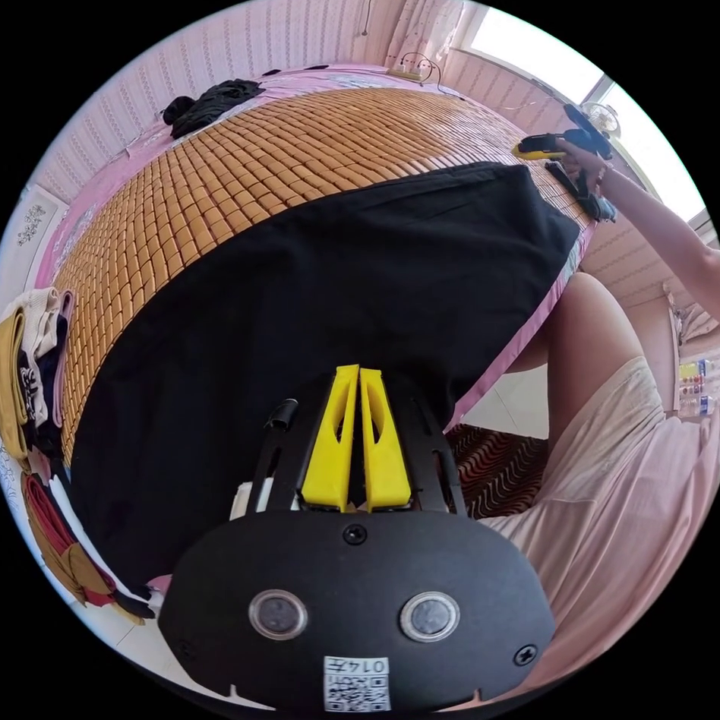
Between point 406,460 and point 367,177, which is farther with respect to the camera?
point 367,177

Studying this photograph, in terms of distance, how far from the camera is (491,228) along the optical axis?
0.738 ft

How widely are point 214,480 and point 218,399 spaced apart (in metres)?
0.070

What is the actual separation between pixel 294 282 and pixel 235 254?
0.071 metres

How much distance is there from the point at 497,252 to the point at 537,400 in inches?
35.03

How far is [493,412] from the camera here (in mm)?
718

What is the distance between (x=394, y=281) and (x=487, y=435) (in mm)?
391

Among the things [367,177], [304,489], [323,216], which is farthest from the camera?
[367,177]

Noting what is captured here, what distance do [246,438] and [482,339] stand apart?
0.233m

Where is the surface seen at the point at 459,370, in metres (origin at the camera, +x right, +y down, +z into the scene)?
(0.092, 0.009, 0.184)

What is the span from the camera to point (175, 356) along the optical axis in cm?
15.4

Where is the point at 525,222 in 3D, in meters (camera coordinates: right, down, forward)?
(0.269, -0.228, 0.241)

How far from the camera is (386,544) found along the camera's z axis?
0.135ft

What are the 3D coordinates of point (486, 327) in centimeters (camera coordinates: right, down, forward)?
(12.9, -3.4, 19.5)

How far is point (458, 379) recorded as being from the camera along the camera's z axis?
0.600 ft

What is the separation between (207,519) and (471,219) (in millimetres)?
440

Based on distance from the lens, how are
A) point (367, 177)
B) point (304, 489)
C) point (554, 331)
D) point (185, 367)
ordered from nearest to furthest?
point (304, 489) → point (185, 367) → point (367, 177) → point (554, 331)

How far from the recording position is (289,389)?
0.162 m

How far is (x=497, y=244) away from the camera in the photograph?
219mm

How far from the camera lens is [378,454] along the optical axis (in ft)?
0.237

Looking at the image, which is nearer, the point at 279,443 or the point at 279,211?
the point at 279,443

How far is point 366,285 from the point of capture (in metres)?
0.187

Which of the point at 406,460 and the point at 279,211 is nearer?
the point at 406,460
